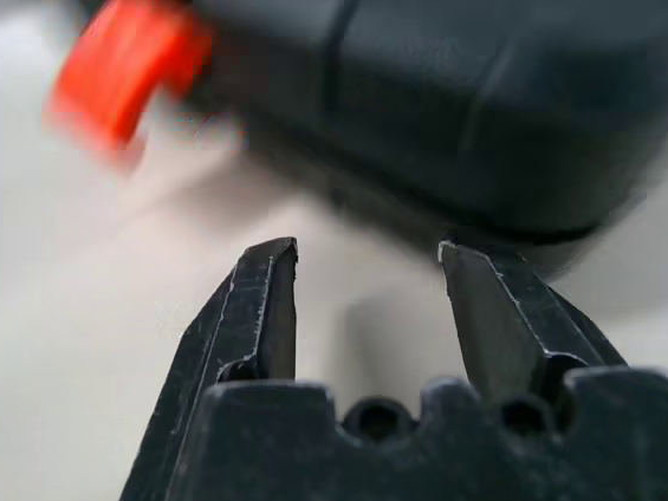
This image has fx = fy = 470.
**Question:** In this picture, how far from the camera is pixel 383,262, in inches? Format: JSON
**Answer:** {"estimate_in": 5.4}

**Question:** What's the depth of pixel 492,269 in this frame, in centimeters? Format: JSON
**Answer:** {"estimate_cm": 8.1}

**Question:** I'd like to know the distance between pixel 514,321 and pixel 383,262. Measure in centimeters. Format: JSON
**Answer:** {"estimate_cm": 6.7}

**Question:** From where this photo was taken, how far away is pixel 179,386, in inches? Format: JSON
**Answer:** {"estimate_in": 2.4}

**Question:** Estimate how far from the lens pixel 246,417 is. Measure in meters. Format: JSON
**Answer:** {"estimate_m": 0.057}

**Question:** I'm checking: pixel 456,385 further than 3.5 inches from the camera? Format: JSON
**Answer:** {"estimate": false}

